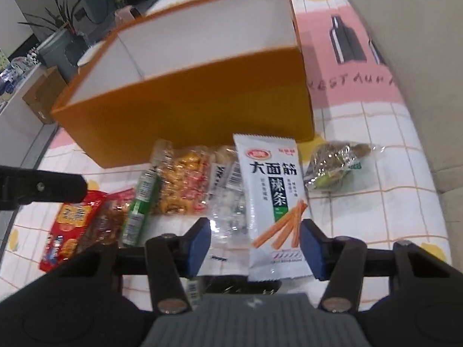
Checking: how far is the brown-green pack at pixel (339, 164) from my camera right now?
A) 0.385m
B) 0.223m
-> B) 0.223m
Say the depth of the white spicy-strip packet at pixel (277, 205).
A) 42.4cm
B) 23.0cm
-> B) 23.0cm
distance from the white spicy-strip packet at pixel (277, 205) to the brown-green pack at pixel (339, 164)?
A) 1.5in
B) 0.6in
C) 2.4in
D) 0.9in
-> C) 2.4in
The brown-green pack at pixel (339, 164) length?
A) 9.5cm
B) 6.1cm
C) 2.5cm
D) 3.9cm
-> B) 6.1cm
